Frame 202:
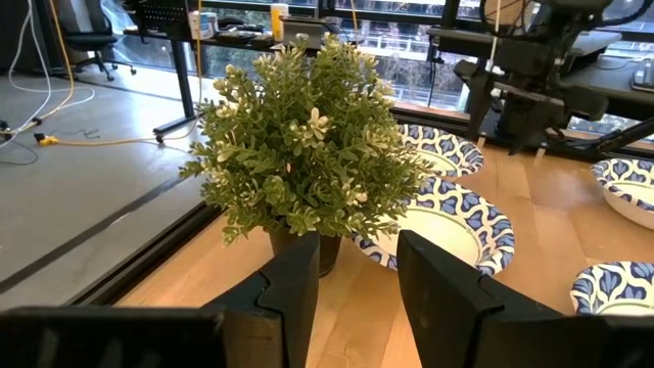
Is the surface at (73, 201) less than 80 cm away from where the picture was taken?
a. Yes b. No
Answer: b
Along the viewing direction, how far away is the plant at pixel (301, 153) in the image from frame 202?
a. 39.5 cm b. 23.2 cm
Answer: b
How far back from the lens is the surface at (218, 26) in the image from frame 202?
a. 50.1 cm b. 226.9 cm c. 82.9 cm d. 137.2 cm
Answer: b
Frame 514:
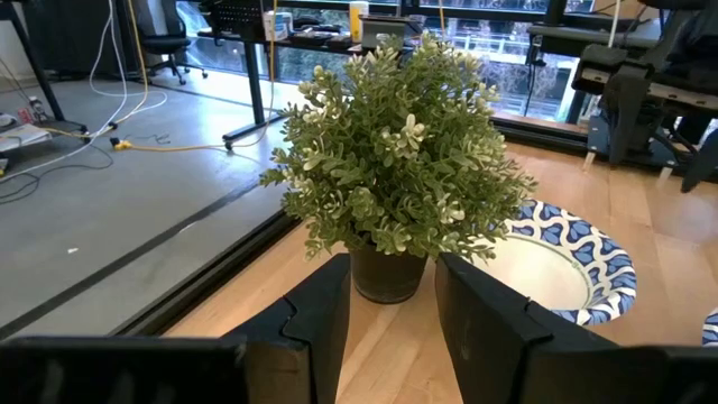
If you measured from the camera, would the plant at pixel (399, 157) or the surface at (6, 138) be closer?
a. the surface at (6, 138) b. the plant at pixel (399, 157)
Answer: b
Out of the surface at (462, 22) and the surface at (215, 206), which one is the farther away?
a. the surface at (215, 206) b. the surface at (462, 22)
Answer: b
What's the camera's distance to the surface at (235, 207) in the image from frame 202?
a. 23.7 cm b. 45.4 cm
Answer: a
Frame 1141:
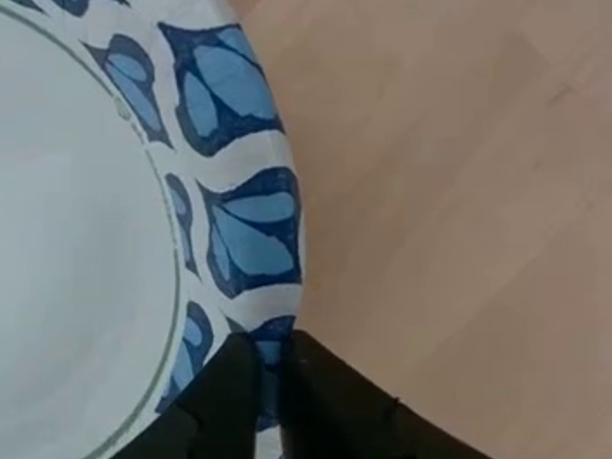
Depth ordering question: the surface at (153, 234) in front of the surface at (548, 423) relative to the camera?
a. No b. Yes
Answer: b
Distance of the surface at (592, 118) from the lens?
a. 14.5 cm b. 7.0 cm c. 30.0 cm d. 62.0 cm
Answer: a
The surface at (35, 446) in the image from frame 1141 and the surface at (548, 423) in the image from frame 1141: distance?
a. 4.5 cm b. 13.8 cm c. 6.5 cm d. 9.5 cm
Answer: b
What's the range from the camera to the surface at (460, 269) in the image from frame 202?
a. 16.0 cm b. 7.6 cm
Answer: b
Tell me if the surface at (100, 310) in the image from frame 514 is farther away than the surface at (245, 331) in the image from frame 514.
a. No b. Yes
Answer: b
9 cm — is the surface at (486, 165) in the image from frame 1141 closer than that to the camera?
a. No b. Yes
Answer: a
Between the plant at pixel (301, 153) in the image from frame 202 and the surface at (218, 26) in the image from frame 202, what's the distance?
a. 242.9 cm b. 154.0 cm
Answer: a
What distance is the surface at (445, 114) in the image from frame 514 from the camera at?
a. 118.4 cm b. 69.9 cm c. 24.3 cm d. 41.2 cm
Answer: c
